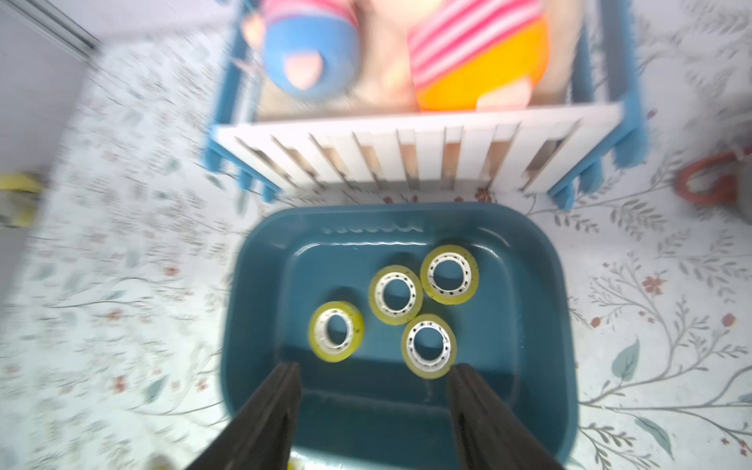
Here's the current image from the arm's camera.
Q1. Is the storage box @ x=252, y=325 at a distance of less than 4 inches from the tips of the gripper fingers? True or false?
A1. false

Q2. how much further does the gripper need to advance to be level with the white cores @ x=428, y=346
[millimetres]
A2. 105 millimetres

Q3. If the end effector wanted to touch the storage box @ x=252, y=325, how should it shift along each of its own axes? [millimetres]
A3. left by 108 millimetres; down by 85 millimetres; forward by 110 millimetres

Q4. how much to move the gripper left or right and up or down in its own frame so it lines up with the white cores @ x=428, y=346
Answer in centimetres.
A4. right by 4.9 centimetres; down by 10.2 centimetres

